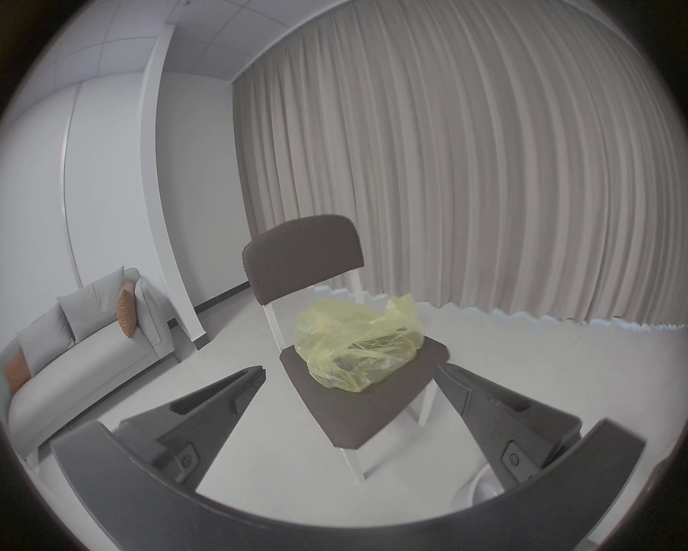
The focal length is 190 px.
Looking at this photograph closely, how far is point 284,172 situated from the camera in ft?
5.63

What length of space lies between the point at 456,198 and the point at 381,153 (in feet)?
2.03

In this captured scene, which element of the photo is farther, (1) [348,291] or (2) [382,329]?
(1) [348,291]

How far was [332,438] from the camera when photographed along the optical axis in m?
0.30

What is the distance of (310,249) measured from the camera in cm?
57.6

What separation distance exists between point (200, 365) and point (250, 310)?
2.605 ft

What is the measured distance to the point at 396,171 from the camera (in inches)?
49.52

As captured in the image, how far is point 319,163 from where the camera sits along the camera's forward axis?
1.51m

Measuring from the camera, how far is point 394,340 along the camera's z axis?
0.46 metres

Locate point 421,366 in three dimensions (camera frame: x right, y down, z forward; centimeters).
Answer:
(20.6, 23.9, 44.6)

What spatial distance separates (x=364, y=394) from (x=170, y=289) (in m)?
1.48

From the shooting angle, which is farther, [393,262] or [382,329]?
[393,262]

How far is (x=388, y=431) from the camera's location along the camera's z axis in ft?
2.07

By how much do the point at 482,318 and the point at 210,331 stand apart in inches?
90.57

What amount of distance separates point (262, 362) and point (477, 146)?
1.99 m

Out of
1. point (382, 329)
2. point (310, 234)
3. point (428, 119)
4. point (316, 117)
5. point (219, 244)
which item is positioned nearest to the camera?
point (382, 329)

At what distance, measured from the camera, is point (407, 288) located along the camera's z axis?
1510mm

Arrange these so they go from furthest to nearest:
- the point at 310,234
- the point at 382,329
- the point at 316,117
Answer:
the point at 316,117, the point at 310,234, the point at 382,329

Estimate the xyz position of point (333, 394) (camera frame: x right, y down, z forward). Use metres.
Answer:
(-0.025, 0.282, 0.401)

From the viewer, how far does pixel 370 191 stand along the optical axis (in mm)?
1398

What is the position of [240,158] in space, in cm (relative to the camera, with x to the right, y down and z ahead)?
(-132.6, -151.9, 198.7)

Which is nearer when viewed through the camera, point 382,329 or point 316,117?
point 382,329

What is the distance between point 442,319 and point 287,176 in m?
1.91
